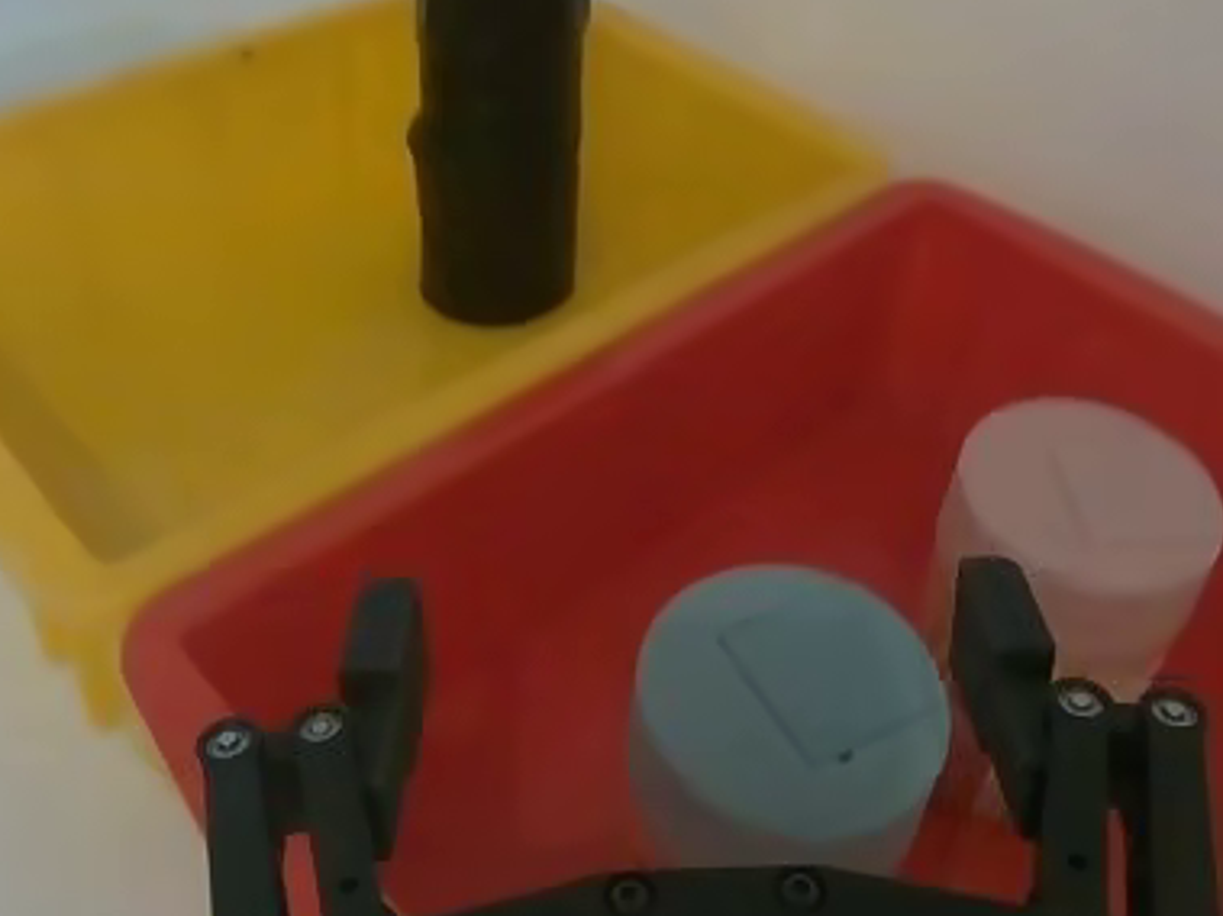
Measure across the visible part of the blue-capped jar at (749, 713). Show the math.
Real size ≈ 4.8 cm
Edges: (636, 708), (946, 723)
Size in pixels = √((946 - 636)² + (723 - 708)²) = 310 px
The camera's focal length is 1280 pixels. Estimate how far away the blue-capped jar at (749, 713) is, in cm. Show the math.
Distance = focal length · real size / size in pixels = 1280 · 4.8 / 310 = 19.8 cm
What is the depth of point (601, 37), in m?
0.411
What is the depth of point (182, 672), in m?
0.210
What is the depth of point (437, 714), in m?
0.284
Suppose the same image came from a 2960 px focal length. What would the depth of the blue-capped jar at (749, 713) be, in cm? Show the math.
Distance = focal length · real size / size in pixels = 2960 · 4.8 / 310 = 45.8 cm
